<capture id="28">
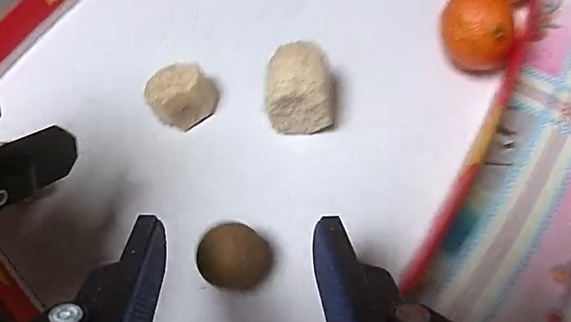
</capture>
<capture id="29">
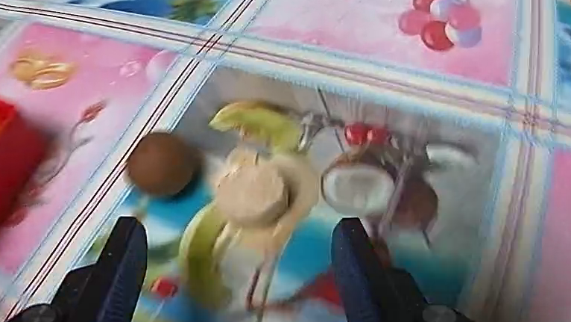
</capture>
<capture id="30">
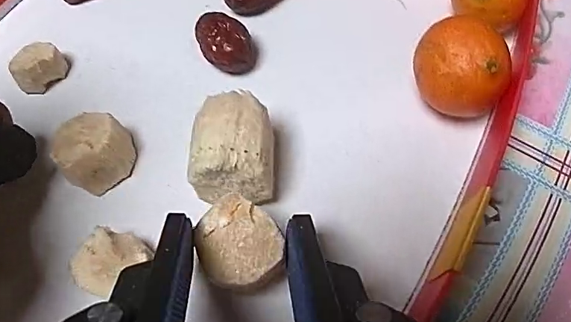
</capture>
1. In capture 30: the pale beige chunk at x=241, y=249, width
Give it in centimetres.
2.5
